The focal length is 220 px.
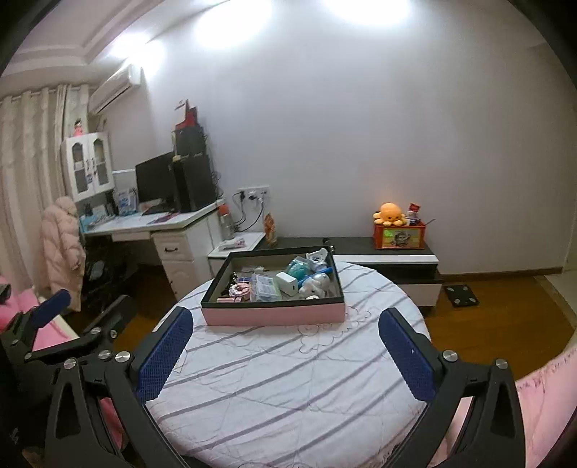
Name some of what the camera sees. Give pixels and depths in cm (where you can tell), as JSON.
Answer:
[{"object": "clear case", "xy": [265, 288]}, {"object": "white charger", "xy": [286, 282], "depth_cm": 48.4}, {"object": "striped white cloth", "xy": [288, 388], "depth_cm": 27.9}]

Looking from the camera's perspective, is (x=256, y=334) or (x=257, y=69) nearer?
(x=256, y=334)

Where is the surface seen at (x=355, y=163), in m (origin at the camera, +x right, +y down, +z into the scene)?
(0.467, -0.548, 1.334)

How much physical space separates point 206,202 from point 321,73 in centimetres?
120.9

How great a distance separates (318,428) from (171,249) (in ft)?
4.398

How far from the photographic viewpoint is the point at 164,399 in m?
0.254

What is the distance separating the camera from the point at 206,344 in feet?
1.227

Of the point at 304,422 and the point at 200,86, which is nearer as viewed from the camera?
the point at 304,422

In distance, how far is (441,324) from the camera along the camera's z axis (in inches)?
43.00

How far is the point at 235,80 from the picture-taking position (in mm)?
1252

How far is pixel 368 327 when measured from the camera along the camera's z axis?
37.0 cm

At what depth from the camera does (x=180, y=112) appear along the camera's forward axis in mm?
1196

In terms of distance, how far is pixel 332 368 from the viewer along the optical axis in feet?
0.997

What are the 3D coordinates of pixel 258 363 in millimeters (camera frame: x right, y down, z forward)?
(-42, 192, 329)

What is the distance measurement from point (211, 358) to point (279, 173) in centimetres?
134.6

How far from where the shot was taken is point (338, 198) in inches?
57.55

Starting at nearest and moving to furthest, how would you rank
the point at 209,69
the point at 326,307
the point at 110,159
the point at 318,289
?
the point at 326,307, the point at 318,289, the point at 209,69, the point at 110,159

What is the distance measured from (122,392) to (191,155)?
1.525m
